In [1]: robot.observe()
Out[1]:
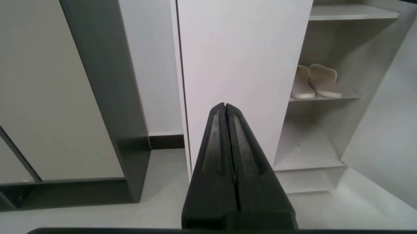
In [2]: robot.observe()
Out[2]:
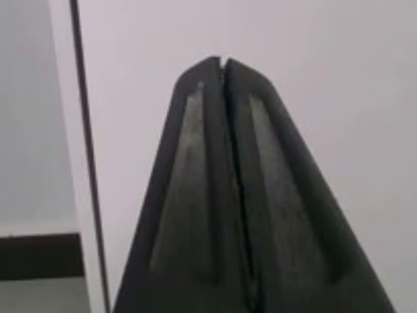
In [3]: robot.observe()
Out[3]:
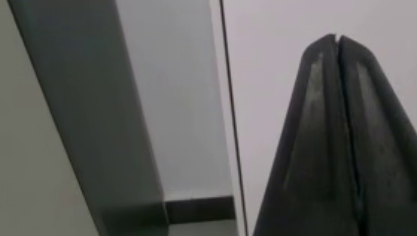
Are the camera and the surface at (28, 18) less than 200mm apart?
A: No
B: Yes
A

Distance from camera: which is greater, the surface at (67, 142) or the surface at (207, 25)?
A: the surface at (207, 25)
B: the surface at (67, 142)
A

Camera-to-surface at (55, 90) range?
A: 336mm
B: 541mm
B

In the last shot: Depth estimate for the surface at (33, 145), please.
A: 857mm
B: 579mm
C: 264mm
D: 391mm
B

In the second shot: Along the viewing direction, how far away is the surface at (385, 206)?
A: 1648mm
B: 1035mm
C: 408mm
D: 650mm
C

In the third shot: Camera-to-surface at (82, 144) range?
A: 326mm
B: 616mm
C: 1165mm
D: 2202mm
B

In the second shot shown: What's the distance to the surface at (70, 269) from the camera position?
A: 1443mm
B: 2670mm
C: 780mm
C

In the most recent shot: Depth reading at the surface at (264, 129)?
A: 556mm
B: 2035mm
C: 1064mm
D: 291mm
A

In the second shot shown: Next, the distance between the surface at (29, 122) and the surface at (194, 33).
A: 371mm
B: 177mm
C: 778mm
A

